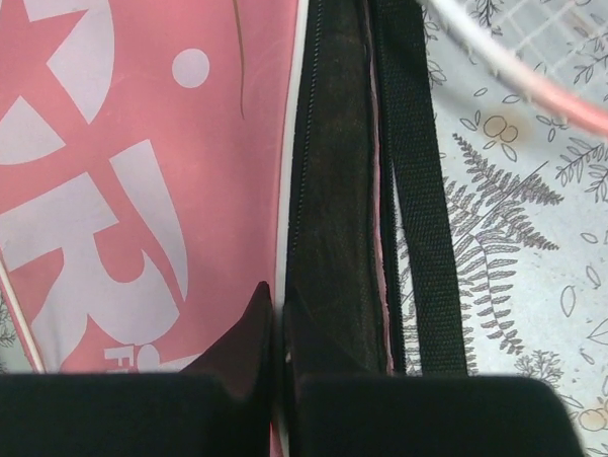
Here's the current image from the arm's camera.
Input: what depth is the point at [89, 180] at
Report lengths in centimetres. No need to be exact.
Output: 21 centimetres
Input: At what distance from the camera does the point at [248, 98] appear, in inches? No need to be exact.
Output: 7 inches
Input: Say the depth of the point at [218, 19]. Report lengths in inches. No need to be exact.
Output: 7 inches
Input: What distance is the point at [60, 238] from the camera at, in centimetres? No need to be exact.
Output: 21 centimetres
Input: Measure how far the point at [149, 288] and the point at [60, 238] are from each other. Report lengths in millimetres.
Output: 54 millimetres
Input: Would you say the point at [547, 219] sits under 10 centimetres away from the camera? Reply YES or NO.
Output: NO
